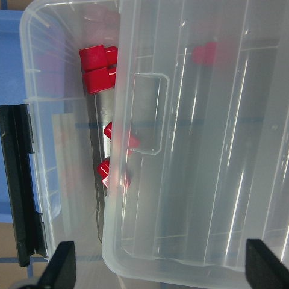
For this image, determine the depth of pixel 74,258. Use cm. 14.6 cm.
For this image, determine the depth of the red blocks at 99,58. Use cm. 40.9 cm.
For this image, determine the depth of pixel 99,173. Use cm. 44.4 cm.
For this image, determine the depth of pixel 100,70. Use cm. 41.1 cm.
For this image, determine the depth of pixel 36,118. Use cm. 28.9 cm.
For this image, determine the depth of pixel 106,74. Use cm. 41.2 cm.
